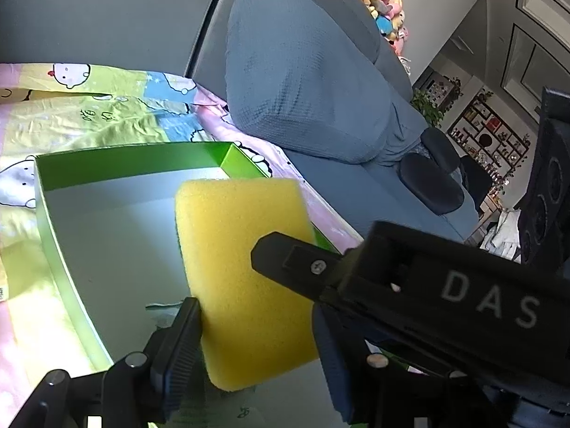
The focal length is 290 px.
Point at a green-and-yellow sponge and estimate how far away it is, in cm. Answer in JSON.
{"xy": [258, 336], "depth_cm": 11.4}
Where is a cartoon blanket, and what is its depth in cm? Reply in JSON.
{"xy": [71, 100], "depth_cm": 34.6}
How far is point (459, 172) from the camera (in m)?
1.335
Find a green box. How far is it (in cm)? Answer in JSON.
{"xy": [105, 204], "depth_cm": 22.5}
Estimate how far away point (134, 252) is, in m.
0.220
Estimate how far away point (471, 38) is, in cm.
228.3
